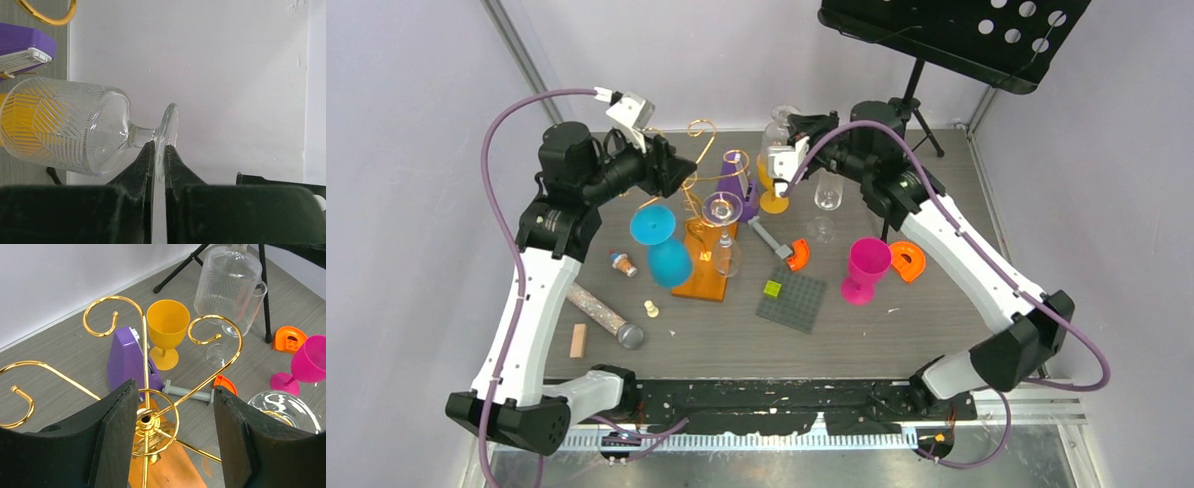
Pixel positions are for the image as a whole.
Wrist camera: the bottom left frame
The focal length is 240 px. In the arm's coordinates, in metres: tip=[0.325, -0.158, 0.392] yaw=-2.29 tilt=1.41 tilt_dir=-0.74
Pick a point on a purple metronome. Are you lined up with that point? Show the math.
Purple metronome: at (125, 360)
Where the gripper would land, going straight down: (163, 462)
Error right in the picture ≈ -0.071 m
Error up in the picture ≈ 0.140 m
Picture right, in the arm's axes = (cos(yaw), sin(yaw)) = (cos(-2.29), sin(-2.29)) = (-0.659, -0.752)
Picture up, in the arm's axes = (-sin(yaw), cos(yaw)) = (0.752, -0.659)
Move = error right × picture right + error up × picture up = -0.071 × (-0.659, -0.752) + 0.140 × (0.752, -0.659) = (0.152, -0.039) m
Goal = tip + move = (0.325, -0.158) + (0.152, -0.039) = (0.477, -0.197) m
Distance to move = √(0.152² + (-0.039)²) = 0.157 m
Lined up (within 0.02 m)? 0.157 ≥ 0.02, so no
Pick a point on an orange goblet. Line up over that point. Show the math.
Orange goblet: at (167, 325)
Where the gripper would land, going straight down: (163, 462)
Error right in the picture ≈ -0.002 m
Error up in the picture ≈ 0.256 m
Picture right, in the arm's axes = (cos(yaw), sin(yaw)) = (cos(-2.29), sin(-2.29)) = (-0.659, -0.752)
Picture up, in the arm's axes = (-sin(yaw), cos(yaw)) = (0.752, -0.659)
Move = error right × picture right + error up × picture up = -0.002 × (-0.659, -0.752) + 0.256 × (0.752, -0.659) = (0.194, -0.167) m
Goal = tip + move = (0.325, -0.158) + (0.194, -0.167) = (0.519, -0.325) m
Distance to move = √(0.194² + (-0.167)²) = 0.256 m
Lined up already (within 0.02 m)? 0.256 ≥ 0.02, so no
